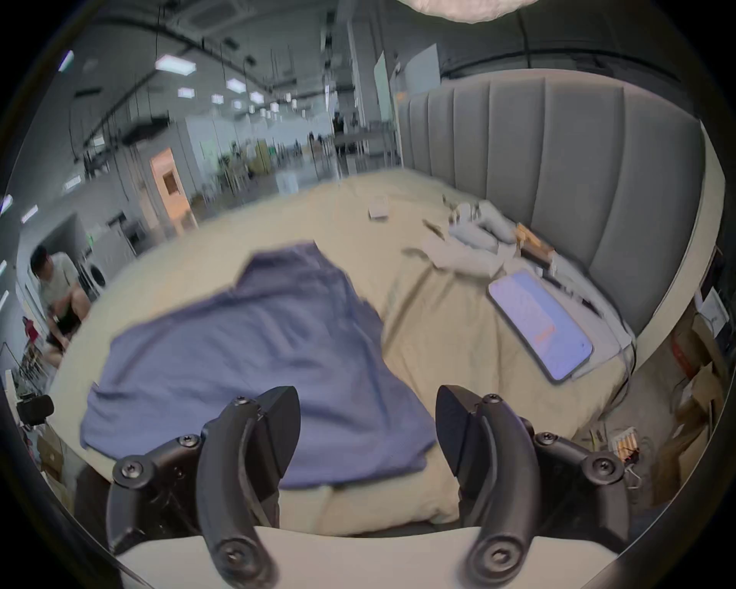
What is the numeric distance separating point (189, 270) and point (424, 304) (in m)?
0.633

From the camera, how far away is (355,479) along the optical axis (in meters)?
0.135

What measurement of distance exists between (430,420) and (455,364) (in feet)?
0.230

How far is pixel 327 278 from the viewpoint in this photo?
32.7cm

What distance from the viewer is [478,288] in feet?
0.924

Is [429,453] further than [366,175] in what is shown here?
No

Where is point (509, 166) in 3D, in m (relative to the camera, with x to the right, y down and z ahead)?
(0.318, -0.288, 0.367)

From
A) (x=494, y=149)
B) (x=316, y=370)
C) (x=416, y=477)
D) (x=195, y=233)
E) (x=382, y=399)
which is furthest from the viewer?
(x=195, y=233)

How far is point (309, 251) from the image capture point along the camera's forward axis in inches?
15.22

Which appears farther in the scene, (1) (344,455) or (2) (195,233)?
(2) (195,233)

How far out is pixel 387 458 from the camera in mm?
145

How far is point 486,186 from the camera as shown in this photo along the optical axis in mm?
476

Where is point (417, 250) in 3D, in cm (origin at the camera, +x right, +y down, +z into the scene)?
(8.5, -7.8, 36.9)

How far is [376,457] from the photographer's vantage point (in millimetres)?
147

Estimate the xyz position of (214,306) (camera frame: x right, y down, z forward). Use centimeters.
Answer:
(-27.6, 2.1, 32.9)

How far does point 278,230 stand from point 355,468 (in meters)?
0.569

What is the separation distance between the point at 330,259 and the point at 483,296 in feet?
0.863

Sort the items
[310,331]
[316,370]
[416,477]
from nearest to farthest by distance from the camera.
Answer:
1. [416,477]
2. [316,370]
3. [310,331]

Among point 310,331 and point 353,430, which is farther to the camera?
point 310,331

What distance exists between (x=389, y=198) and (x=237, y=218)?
0.642 metres

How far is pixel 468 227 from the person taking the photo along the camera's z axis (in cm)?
37.2

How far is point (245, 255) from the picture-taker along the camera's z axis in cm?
47.0

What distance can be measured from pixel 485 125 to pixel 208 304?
0.721 m
